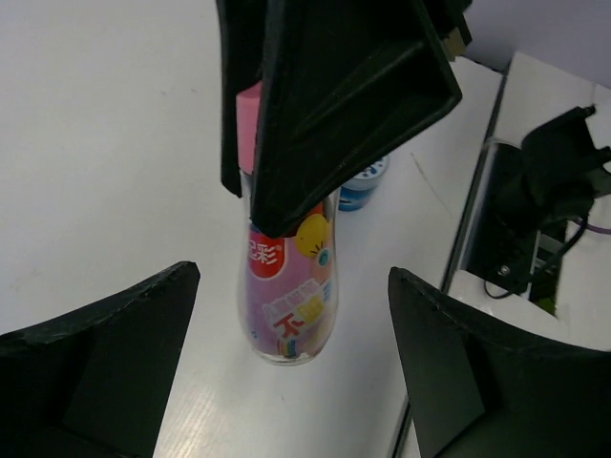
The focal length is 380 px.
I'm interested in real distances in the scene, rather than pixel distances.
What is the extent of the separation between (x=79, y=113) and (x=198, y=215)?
0.196 meters

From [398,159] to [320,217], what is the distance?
0.360 meters

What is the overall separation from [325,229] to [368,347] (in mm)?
264

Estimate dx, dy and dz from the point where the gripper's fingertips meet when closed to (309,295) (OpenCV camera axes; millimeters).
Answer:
(8, 10, 7)

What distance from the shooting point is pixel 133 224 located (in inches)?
15.59

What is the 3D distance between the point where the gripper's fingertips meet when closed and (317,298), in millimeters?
19

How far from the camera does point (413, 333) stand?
11.3 centimetres

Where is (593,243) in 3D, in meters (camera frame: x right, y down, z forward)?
(0.366, 0.014, 0.471)

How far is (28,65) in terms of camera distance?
1.495 feet

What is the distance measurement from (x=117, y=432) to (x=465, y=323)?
8.8 centimetres

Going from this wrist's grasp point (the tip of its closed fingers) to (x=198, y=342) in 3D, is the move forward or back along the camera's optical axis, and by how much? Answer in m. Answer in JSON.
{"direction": "forward", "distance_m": 0.211}

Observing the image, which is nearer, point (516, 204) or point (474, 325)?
point (474, 325)

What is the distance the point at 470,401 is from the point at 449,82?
0.091m

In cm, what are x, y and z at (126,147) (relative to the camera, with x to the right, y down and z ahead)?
(-20.7, -9.8, 43.0)

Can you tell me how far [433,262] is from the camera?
1.403 feet

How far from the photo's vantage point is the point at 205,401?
341mm

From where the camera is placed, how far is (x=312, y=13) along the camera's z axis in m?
0.104

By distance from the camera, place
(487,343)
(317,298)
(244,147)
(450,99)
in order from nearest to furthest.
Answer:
1. (487,343)
2. (450,99)
3. (244,147)
4. (317,298)

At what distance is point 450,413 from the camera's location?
3.34 inches

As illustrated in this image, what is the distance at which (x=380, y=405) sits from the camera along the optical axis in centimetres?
36.0

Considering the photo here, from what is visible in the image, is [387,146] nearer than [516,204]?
Yes

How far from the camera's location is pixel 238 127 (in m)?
0.141

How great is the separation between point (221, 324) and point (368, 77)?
307 millimetres

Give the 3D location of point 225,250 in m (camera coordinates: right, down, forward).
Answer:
(-0.085, 0.019, 0.399)

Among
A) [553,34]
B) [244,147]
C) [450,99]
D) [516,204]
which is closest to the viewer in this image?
[450,99]

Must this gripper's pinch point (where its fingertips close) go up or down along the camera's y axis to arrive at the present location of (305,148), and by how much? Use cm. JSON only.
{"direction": "up", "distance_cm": 4.4}

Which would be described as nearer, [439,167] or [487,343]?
[487,343]
